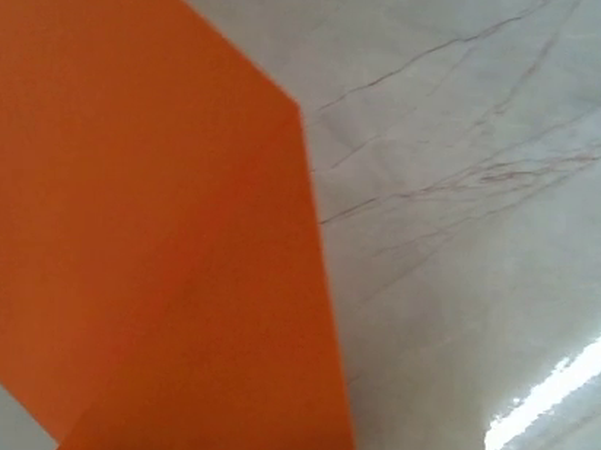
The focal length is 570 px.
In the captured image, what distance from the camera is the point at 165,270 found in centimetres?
12.6

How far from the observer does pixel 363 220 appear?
0.125 m

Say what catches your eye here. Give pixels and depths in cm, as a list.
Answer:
- sheet (168, 290): 12.6 cm

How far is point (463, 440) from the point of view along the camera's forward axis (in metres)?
0.123

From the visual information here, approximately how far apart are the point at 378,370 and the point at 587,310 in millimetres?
45

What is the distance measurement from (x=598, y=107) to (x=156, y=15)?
95 millimetres

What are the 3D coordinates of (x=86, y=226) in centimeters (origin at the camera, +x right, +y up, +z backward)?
(-4.9, 0.0, -12.8)

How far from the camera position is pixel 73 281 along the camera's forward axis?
12.8 cm

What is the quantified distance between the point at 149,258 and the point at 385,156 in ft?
0.185

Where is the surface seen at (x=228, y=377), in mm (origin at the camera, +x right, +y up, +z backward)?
(-16, -34, -123)

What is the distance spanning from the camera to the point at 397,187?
125 mm

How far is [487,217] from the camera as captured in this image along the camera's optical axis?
12.3cm

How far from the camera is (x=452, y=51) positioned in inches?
4.90

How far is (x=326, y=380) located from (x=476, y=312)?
0.035 m

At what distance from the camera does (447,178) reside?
0.407 feet
